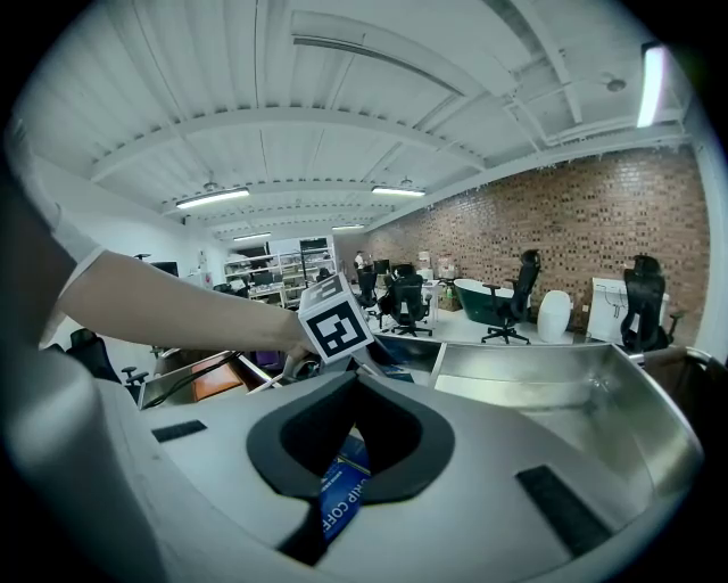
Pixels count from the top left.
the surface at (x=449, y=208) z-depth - 3.25 m
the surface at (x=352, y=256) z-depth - 5.01 m
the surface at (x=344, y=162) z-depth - 2.40 m
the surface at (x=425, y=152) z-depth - 2.17 m
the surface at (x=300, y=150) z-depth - 1.92 m
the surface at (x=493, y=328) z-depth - 2.16 m
